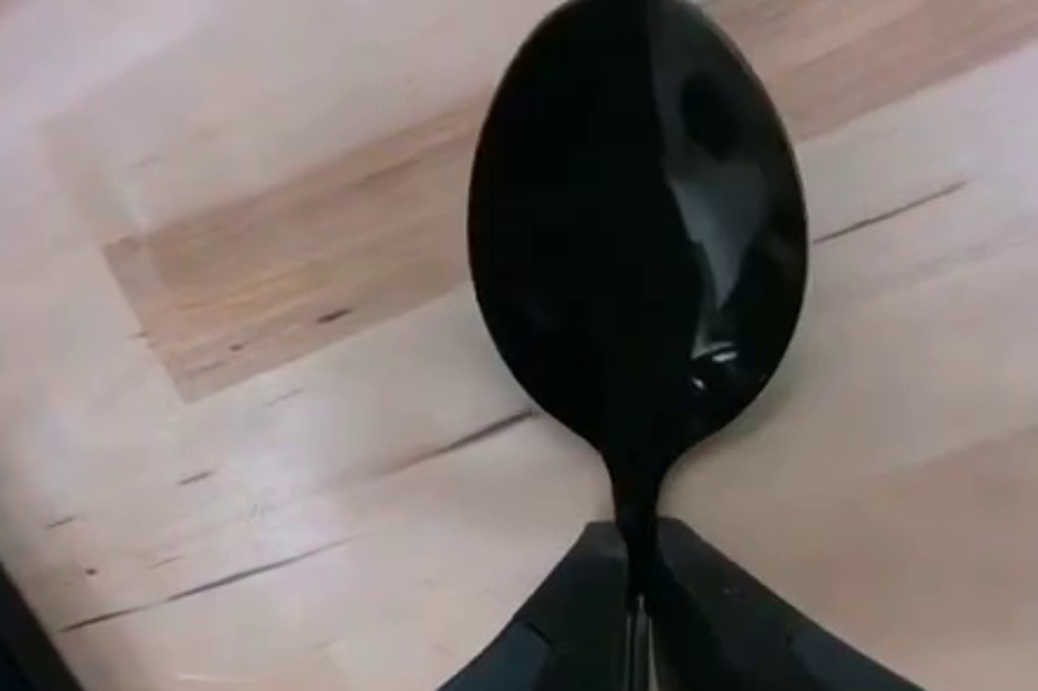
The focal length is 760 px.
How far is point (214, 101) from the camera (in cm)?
8.8
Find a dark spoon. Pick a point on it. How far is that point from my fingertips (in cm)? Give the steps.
Where the fingertips would meet: pixel (644, 559), depth ≈ 11.0 cm
Dark spoon: pixel (640, 247), depth ≈ 8.3 cm
Ahead = object depth - fingertip depth = 8.3 - 11.0 = -2.7 cm
Right of the fingertips ≈ -0.3 cm
Down from the fingertips ≈ -3.9 cm
Total distance = sqrt(ahead^2 + right^2 + down^2) = sqrt((-2.7)^2 + (-0.3)^2 + (-3.9)^2) = 4.8 cm
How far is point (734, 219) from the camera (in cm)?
8.1
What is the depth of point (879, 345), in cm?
8.5
